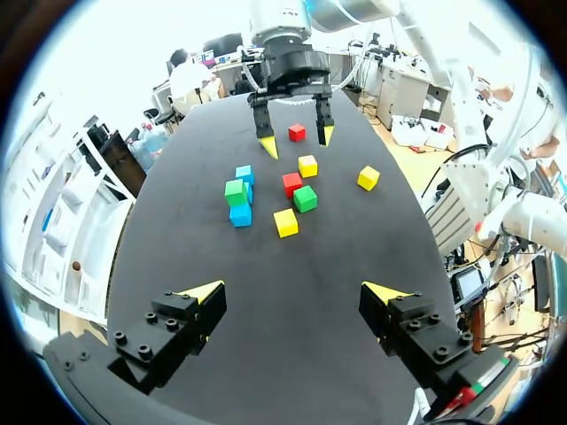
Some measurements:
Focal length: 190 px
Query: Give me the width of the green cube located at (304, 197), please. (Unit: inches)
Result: about 1.5 inches
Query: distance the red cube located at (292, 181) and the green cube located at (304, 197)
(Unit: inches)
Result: about 1.6 inches
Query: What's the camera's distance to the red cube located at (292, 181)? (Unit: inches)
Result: about 12.9 inches
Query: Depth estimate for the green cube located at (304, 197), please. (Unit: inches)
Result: about 12.1 inches
